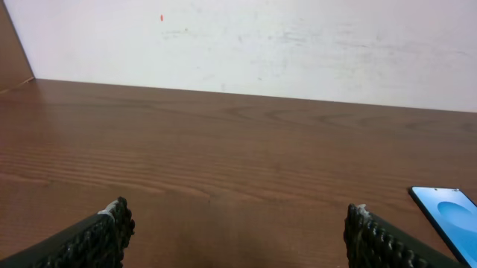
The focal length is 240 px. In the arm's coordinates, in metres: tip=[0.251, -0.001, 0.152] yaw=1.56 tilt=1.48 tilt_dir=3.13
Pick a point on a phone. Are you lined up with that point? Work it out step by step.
Phone: at (448, 208)
Spot straight below the gripper: below the image
Error right in the image ≈ 0.285 m
Error up in the image ≈ 0.158 m
Image right, in the arm's axes = (cos(yaw), sin(yaw)) = (cos(1.56), sin(1.56)) = (0.011, 1.000)
Image up, in the arm's axes = (-sin(yaw), cos(yaw)) = (-1.000, 0.011)
Move = error right * image right + error up * image up = 0.285 * (0.011, 1.000) + 0.158 * (-1.000, 0.011) = (-0.155, 0.287) m
New position = tip + move = (0.251, -0.001) + (-0.155, 0.287) = (0.096, 0.286) m
Length of the move = sqrt((-0.155)^2 + 0.287^2) = 0.326 m
Lined up (within 0.02 m)? 0.326 >= 0.02, so no
